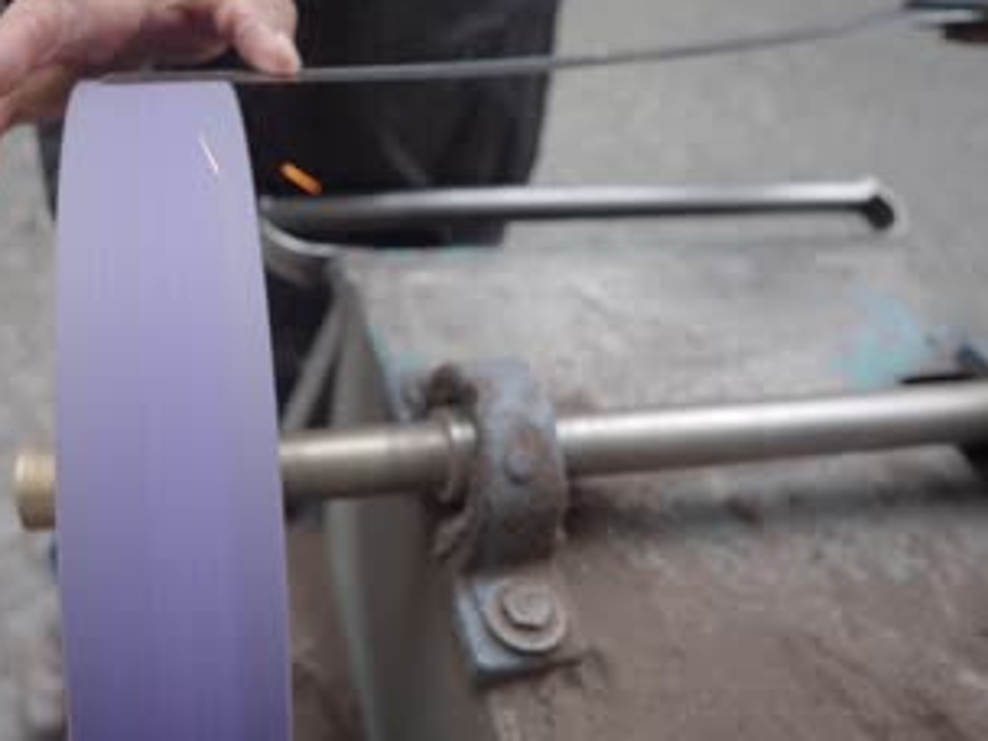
what depth is the metal clamp at pixel column 505, row 521 at
A rough figure will do.
Somewhere near 49 cm.

Distance of the metal shaft at pixel column 632, row 437 relative to the metal clamp at pixel column 505, row 521? A rough figure will do.
My estimate is 7 cm.

For this image, determine the depth of the metal shaft at pixel column 632, row 437. A rough figure will do.
The depth is 51 cm.

Going by depth from the camera, is pixel column 147, row 528 the nearer one relative to pixel column 680, row 534? Yes or no?
yes

So how far away from us is pixel column 914, row 495 in this picture? A rough figure will do.
It's about 56 cm away.

Depth reading at pixel column 469, row 333? A rough figure will do.
61 cm.

Using depth, how far is pixel column 680, row 534 from pixel column 147, row 528? A rough figure will do.
Around 25 cm, point to point.

